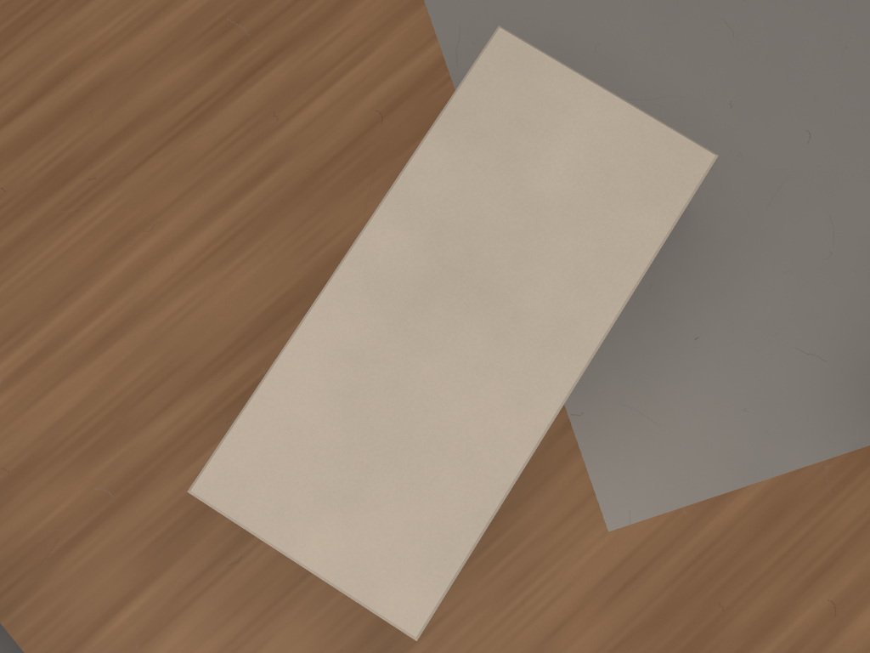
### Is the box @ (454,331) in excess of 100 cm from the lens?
no

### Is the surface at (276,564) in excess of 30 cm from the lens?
yes

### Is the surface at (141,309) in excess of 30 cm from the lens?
yes

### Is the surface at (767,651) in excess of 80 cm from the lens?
no

